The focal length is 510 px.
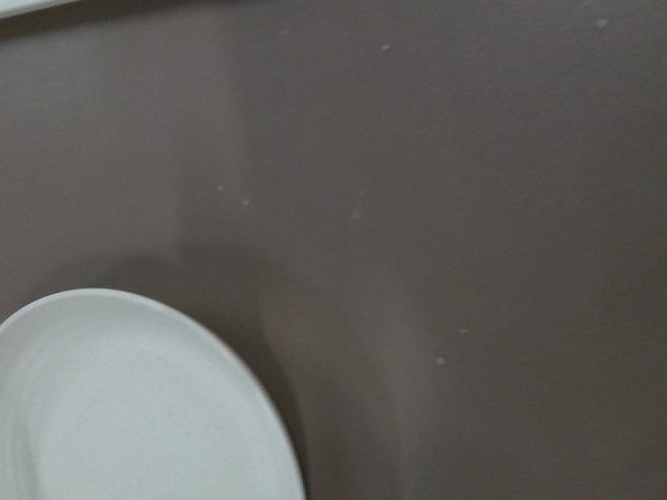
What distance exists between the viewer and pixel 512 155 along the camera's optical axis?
19.6cm

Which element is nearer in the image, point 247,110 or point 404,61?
point 404,61

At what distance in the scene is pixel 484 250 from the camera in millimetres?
202

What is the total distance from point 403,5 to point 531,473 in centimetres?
19.3

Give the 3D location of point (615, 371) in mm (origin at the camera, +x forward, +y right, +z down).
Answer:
(189, 105, 45)

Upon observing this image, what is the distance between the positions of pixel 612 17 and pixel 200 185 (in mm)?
181

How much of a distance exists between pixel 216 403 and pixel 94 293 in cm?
7.5

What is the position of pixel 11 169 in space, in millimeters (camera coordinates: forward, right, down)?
(281, -175, -44)

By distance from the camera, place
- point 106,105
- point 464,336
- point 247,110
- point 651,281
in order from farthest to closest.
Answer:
point 106,105, point 247,110, point 464,336, point 651,281

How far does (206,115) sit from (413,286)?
123 mm

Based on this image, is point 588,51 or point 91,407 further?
point 91,407

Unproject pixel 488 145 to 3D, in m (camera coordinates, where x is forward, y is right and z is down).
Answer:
(0.199, 0.060, -0.041)

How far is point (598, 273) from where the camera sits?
189 mm

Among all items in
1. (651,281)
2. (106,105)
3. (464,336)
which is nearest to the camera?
(651,281)

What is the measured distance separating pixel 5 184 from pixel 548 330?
284 millimetres

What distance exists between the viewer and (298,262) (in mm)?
229

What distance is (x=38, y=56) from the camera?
0.885ft

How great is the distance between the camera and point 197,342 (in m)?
0.233

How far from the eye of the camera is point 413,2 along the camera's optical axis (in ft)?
0.670

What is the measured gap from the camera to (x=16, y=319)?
251mm

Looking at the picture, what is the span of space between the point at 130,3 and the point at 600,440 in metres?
0.281

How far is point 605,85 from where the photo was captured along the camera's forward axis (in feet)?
0.603
